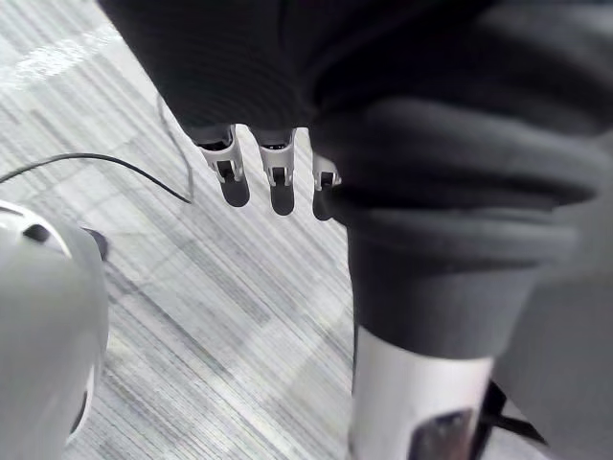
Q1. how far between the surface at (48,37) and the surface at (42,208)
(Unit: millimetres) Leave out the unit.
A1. 346

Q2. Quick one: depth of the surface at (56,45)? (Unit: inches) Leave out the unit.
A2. 21.5

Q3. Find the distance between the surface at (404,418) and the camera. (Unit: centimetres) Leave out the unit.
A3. 6.2

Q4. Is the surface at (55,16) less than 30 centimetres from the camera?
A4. No.

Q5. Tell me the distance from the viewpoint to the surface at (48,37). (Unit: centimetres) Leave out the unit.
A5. 54.3

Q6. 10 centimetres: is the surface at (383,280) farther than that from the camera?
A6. No.

